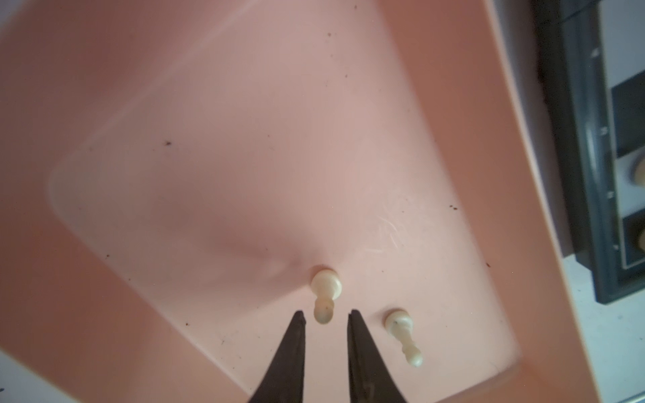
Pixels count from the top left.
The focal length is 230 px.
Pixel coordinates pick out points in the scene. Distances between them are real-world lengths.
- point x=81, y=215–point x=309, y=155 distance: 11cm
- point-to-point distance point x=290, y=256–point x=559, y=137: 13cm
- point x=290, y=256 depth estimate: 12cm
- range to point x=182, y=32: 8cm
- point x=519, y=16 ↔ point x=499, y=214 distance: 7cm
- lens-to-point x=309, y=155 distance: 10cm
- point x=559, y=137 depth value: 10cm
